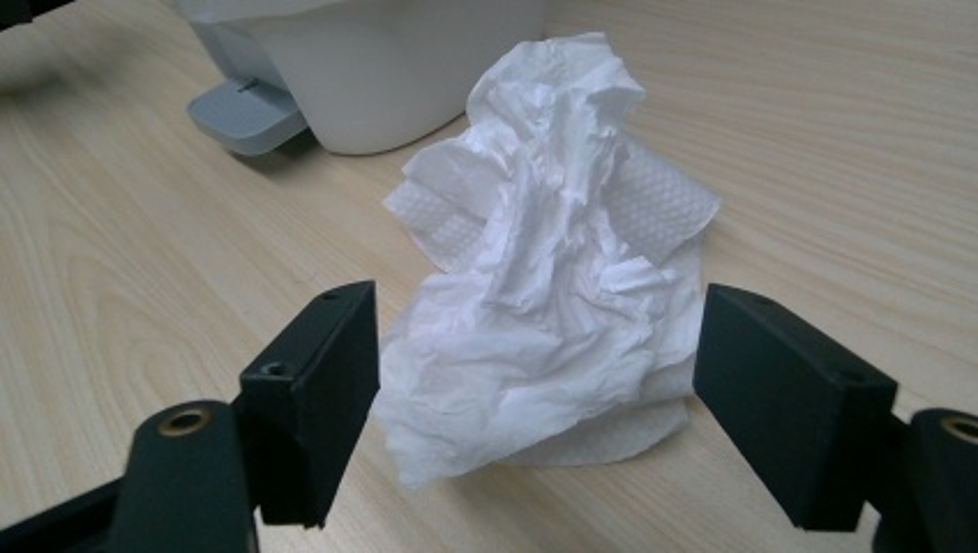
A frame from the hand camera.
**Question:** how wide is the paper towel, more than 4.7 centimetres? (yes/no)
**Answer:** Yes

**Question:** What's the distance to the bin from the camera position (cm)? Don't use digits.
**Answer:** Twenty-three centimetres

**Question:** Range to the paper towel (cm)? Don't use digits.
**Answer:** Fourteen centimetres

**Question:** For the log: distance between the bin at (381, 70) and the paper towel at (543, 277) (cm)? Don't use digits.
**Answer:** Fourteen centimetres

